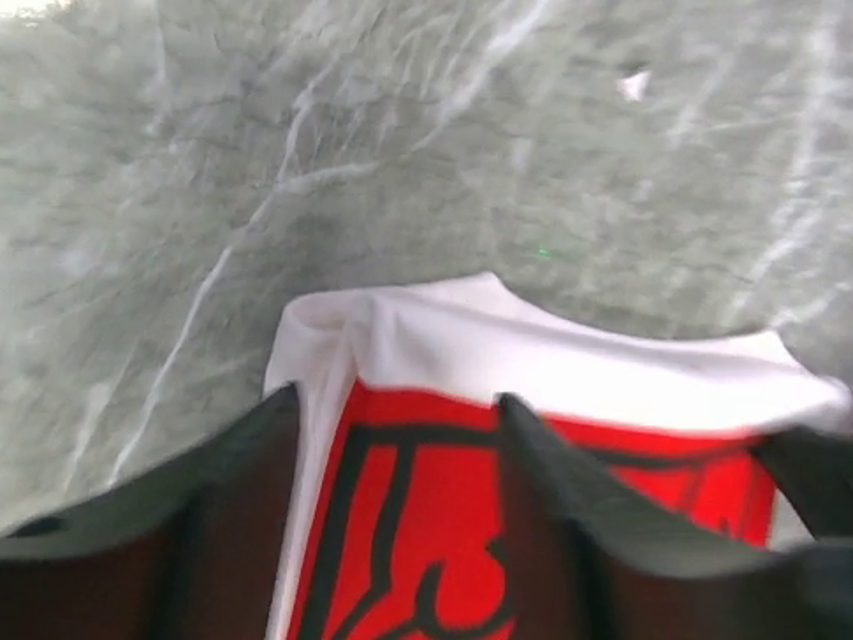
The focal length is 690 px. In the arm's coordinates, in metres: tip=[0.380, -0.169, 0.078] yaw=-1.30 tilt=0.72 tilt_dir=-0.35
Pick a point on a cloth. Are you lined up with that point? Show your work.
Cloth: at (389, 628)
Spot straight below the gripper: (309, 324)
Gap right in the picture ≈ 0.015 m
Gap up in the picture ≈ -0.096 m
Picture right, in the arm's axes = (cos(yaw), sin(yaw)) = (cos(-1.30), sin(-1.30)) = (0.267, -0.964)
Picture up, in the arm's axes = (-sin(yaw), cos(yaw)) = (0.964, 0.267)
Move = gap right · picture right + gap up · picture up = 0.015 · (0.267, -0.964) + (-0.096) · (0.964, 0.267) = (-0.089, -0.040) m
Goal = tip + move = (0.380, -0.169) + (-0.089, -0.040) = (0.291, -0.209) m
Distance to move = √((-0.089)² + (-0.040)²) = 0.098 m
Lined up (within 0.02 m)? 0.098 ≥ 0.02, so no
